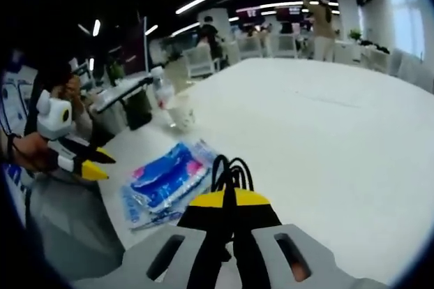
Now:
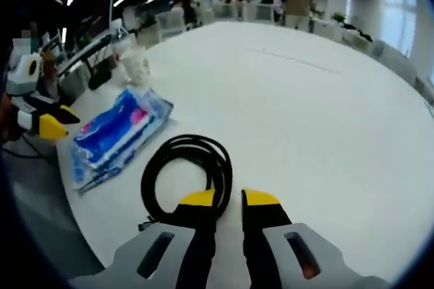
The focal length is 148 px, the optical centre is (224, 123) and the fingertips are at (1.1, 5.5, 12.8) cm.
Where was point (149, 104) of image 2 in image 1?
[204, 157]
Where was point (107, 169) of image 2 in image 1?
[167, 213]
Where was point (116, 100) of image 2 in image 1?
[170, 151]
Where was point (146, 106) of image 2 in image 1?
[202, 159]
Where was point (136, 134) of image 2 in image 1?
[195, 184]
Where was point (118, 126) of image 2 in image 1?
[174, 175]
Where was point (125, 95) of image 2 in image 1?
[180, 148]
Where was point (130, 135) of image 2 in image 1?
[189, 185]
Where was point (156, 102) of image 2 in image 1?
[211, 155]
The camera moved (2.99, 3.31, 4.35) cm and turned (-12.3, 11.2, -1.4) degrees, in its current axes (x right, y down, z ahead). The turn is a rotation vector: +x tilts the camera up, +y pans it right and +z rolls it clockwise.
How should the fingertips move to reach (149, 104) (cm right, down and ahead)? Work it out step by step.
Match in image 1: (204, 157)
Lens distortion: too large to triangulate
Estimated depth ~ 21.4 cm
Right of the camera ~ -12.0 cm
Down from the camera ~ -3.0 cm
From the fingertips = (right, down, depth) - fingertips = (-12.0, -3.0, 21.4) - (1.1, 5.5, 12.8) = (-13.1, -8.5, 8.6) cm
Between the fingers? no
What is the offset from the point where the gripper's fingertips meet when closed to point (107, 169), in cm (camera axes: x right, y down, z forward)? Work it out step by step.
Match in image 1: (167, 213)
Lens distortion: too large to triangulate
Estimated depth ~ 14.6 cm
Right of the camera ~ -15.7 cm
Down from the camera ~ 6.1 cm
From the fingertips = (right, down, depth) - fingertips = (-15.7, 6.1, 14.6) - (1.1, 5.5, 12.8) = (-16.8, 0.6, 1.8) cm
Between the fingers? no
